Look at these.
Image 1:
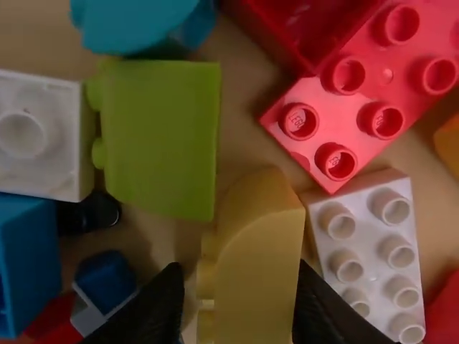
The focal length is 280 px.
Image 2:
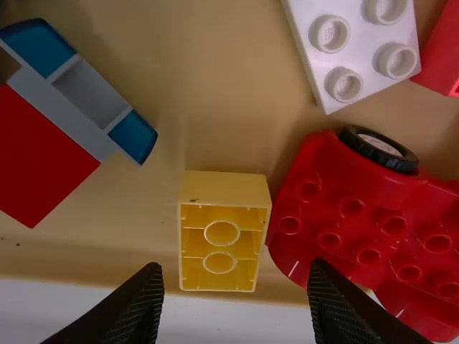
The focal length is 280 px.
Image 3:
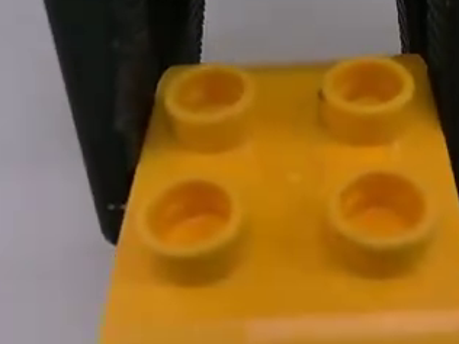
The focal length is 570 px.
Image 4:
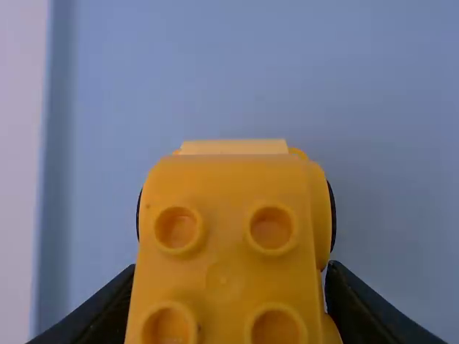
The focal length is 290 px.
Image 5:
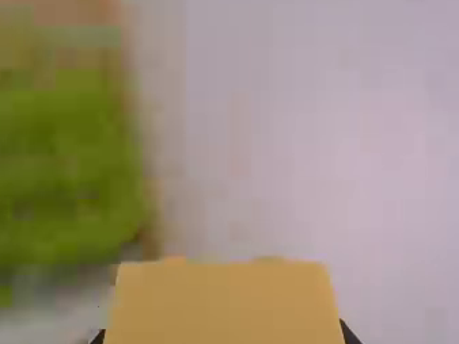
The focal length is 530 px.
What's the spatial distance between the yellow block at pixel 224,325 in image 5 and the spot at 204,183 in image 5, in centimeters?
My estimate is 10.9cm.

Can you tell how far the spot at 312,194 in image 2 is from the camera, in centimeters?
About 10.3cm from the camera.

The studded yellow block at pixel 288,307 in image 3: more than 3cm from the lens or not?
Yes

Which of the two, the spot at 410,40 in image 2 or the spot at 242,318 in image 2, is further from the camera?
The farther one is the spot at 242,318 in image 2.

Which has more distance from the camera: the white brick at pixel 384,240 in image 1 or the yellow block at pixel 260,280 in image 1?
The white brick is further away.

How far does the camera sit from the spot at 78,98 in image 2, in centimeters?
About 8.6cm from the camera.

